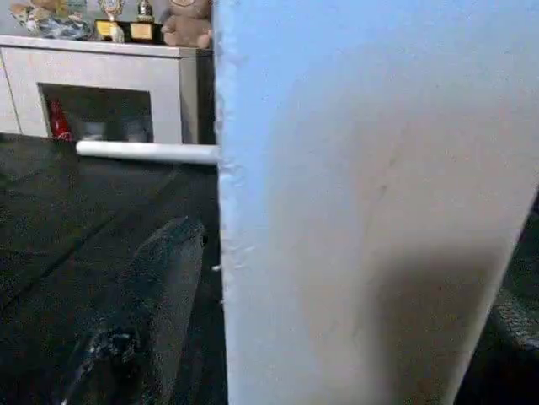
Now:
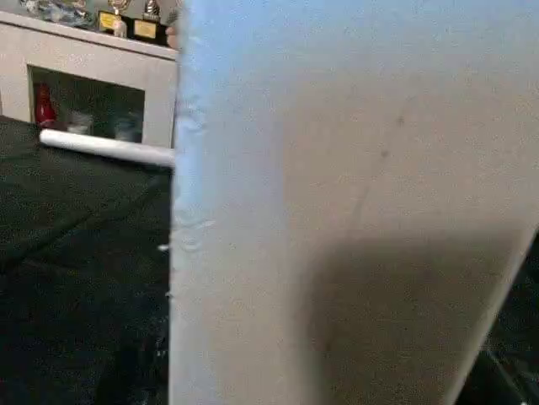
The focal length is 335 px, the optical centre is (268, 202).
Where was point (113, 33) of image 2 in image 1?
[111, 40]
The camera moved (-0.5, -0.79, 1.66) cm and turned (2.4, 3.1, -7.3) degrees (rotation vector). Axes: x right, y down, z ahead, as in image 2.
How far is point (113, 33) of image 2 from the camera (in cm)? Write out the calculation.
Same point in image 1: (111, 40)
Lens distortion: small
Corrected for the turn = (111, 40) rotated by (-2.4, -3.1, 7.3) degrees = (113, 33)
Disparity in x = 113 - 113 = 0 px, too small to triangulate
Depth ≈ 78.1 cm
